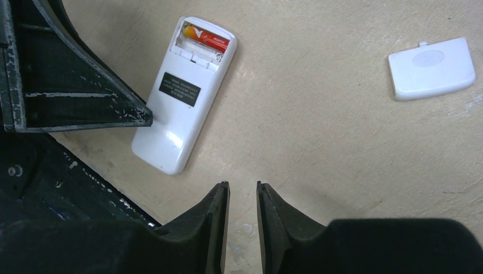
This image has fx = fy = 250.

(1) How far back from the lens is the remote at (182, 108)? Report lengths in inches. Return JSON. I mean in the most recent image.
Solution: {"result_in": 8.2}
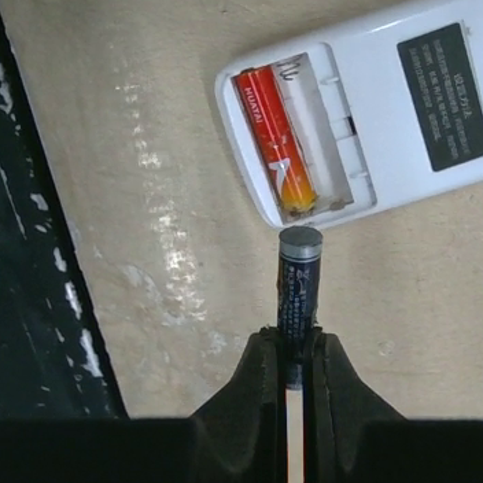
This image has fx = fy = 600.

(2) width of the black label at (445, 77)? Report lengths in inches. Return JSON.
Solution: {"result_in": 0.6}
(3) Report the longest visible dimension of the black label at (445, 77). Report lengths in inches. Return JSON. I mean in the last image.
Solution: {"result_in": 1.4}
